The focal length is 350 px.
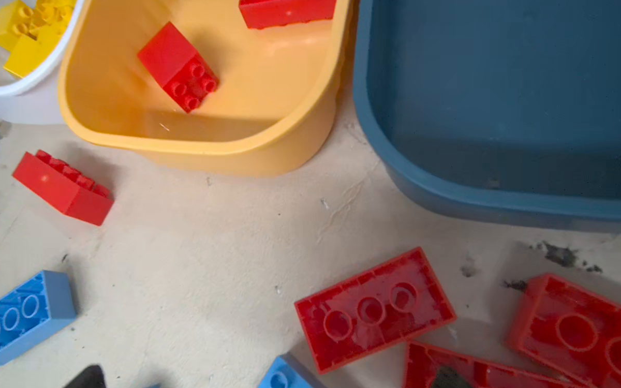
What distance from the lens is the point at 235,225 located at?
21.4 centimetres

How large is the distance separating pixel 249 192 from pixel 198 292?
0.212 feet

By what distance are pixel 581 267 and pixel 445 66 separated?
4.51 inches

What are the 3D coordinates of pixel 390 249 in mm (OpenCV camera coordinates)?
(41, 28, 193)

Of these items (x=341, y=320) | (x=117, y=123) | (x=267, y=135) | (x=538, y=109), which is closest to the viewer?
(x=267, y=135)

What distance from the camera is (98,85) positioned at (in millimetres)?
207

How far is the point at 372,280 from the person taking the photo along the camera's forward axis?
0.577 feet

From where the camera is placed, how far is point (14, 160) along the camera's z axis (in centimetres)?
27.1

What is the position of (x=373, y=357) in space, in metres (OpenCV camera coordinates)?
(0.030, 0.077, 0.181)

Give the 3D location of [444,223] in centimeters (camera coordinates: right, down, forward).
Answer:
(6.8, 1.4, 19.2)

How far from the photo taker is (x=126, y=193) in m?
0.238

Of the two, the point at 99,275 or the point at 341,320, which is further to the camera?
the point at 99,275

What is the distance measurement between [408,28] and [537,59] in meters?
0.070

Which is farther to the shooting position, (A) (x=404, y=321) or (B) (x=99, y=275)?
(B) (x=99, y=275)

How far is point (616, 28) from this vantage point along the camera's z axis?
0.200 m

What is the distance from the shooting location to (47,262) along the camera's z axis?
0.234 meters

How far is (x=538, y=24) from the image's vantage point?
20.8 centimetres

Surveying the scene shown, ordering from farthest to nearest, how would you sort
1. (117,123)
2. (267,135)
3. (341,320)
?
(117,123) > (341,320) > (267,135)

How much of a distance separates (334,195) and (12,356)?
0.758ft

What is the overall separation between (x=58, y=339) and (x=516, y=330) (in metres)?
0.264

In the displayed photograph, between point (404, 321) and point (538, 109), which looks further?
point (538, 109)

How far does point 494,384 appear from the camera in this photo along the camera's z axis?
155mm

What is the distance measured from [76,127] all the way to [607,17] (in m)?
0.286
